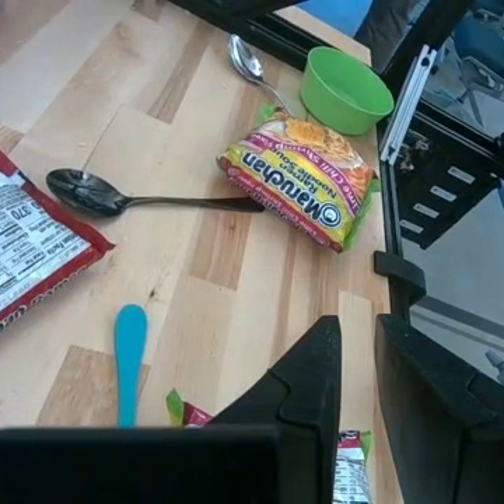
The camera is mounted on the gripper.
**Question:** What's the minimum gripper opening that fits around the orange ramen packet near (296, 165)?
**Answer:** Around 4.6 inches, I'd say.

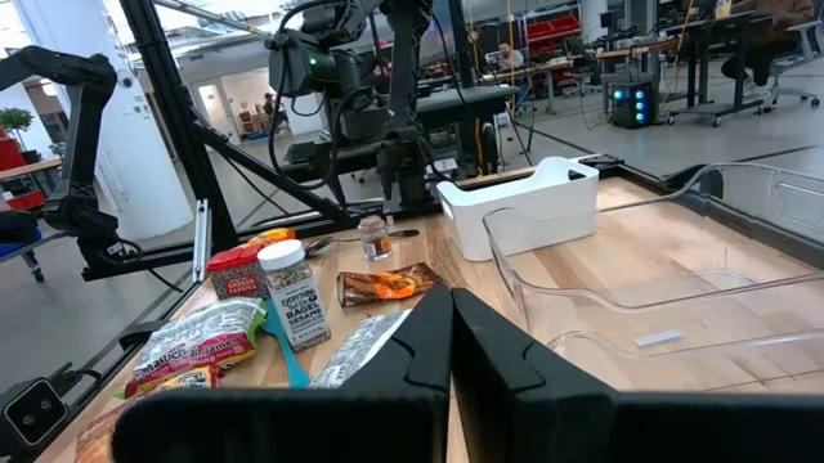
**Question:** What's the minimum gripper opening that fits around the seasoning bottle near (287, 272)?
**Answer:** Around 1.7 inches, I'd say.

